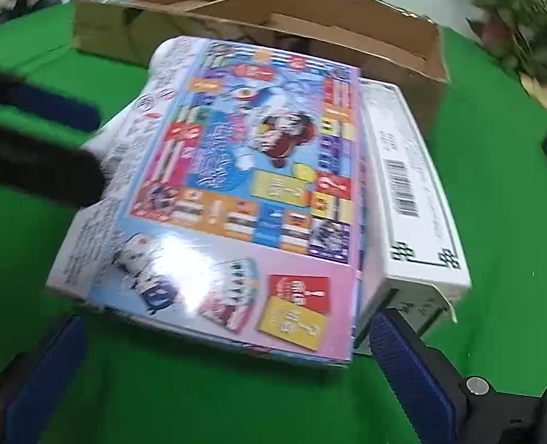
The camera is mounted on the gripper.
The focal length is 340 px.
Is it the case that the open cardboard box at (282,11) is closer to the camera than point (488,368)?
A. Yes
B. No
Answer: B.
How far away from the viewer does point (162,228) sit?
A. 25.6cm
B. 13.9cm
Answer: B.
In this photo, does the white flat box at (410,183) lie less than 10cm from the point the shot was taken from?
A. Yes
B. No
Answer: B.
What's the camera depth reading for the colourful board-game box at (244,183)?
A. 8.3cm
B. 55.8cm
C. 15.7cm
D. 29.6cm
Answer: C.
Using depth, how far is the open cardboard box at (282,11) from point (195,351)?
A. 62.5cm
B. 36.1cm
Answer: A.
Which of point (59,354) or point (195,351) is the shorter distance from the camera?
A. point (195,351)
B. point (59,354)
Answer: B.
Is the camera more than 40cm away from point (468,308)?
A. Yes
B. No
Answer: B.
